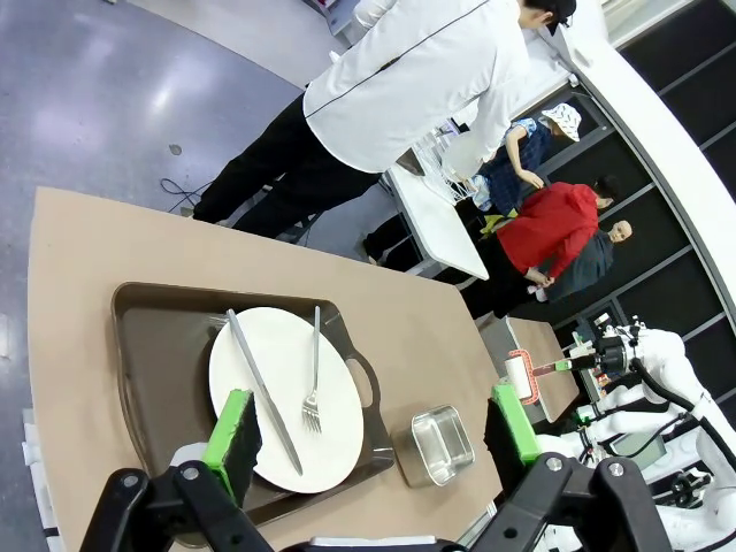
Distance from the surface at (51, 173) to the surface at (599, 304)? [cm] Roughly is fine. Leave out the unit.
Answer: 468
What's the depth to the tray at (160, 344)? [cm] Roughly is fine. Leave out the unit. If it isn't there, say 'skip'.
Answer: 43
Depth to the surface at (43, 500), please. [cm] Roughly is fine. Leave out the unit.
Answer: 70
